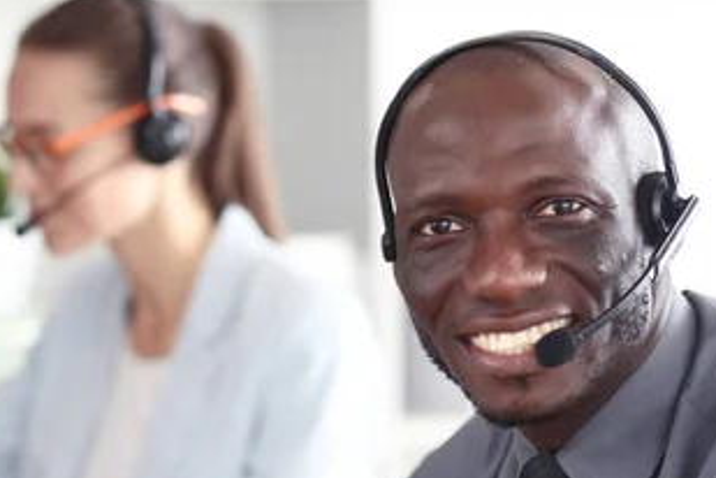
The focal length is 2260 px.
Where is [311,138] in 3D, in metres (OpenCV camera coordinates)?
(-0.07, -0.15, 3.40)

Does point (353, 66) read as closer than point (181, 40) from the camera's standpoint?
No

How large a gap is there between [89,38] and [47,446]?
0.50 m

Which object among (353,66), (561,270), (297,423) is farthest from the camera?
(353,66)

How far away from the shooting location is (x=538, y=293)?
1.50 m

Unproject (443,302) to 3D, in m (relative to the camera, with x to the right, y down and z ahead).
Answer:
(0.06, 0.04, 1.55)

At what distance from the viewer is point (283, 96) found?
11.4 ft

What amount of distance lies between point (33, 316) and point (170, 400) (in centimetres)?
76

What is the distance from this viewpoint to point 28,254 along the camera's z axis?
10.9ft

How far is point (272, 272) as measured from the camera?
2586 mm

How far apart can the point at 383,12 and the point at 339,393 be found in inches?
36.8

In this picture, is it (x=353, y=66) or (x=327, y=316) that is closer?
(x=327, y=316)

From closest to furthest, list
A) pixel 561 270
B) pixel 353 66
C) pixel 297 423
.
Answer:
pixel 561 270, pixel 297 423, pixel 353 66

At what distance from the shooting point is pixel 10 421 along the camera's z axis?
281 centimetres

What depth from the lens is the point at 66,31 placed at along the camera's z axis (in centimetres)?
257

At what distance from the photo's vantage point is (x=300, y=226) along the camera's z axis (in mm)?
3424

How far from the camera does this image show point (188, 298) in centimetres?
262

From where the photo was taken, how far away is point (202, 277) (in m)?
2.59

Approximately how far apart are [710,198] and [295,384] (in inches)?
52.6

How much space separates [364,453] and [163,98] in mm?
475

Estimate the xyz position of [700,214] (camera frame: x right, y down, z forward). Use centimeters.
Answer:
(54, -4, 361)

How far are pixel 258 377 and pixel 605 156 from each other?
1.05 meters
